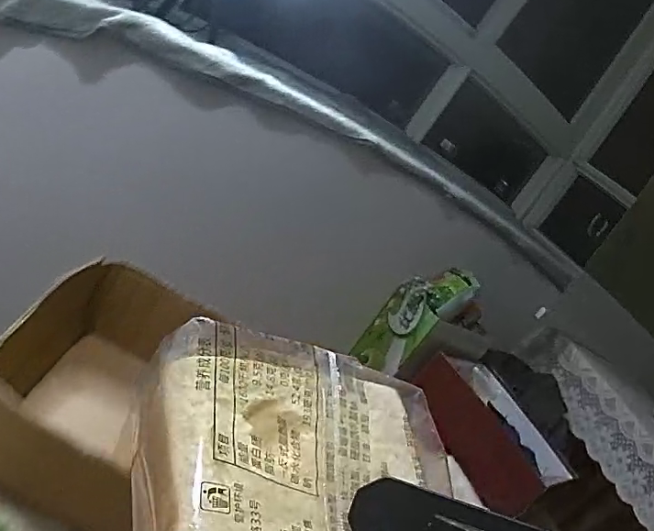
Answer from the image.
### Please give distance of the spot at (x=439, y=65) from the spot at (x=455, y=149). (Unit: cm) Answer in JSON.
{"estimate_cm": 32.9}

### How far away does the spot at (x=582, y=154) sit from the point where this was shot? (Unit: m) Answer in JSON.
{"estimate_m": 2.131}

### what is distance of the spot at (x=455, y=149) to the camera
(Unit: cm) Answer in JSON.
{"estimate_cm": 192.6}

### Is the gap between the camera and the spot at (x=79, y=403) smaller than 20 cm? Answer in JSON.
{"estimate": false}

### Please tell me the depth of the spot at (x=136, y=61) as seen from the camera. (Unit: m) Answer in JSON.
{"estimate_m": 0.608}

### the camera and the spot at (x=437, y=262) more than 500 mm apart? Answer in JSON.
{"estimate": true}

